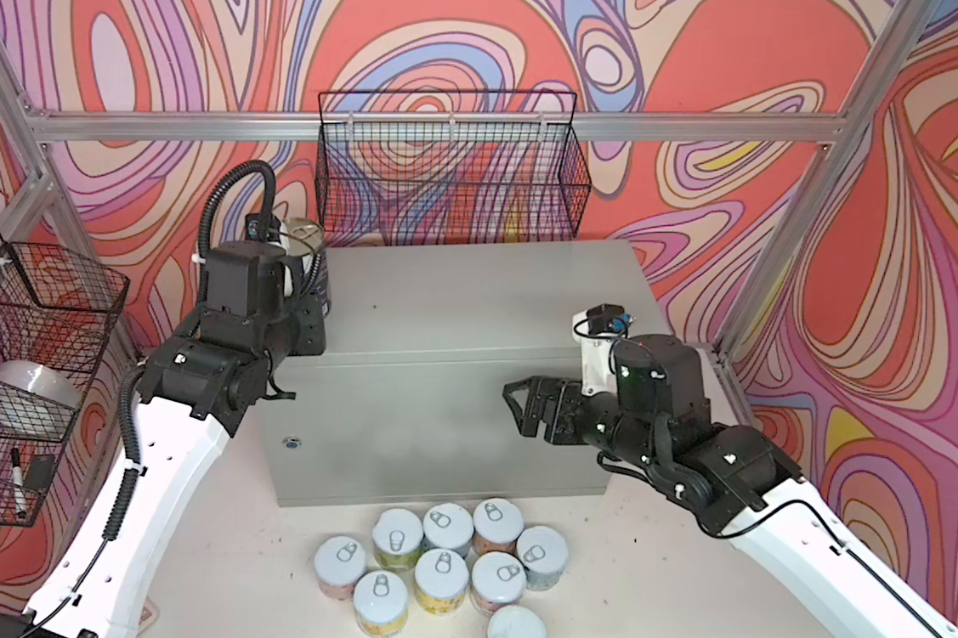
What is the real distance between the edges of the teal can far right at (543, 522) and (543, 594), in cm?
10.3
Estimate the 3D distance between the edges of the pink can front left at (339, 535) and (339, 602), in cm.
9.3
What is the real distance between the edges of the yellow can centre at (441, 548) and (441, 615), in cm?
9.2
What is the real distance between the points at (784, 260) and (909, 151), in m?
0.280
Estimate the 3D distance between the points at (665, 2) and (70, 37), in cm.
79.6
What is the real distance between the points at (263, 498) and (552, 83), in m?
0.770
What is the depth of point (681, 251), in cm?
112.6
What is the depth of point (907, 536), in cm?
82.8
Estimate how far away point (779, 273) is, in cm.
111.8
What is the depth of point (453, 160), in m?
0.996
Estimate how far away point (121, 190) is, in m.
1.011
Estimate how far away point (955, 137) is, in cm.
75.8
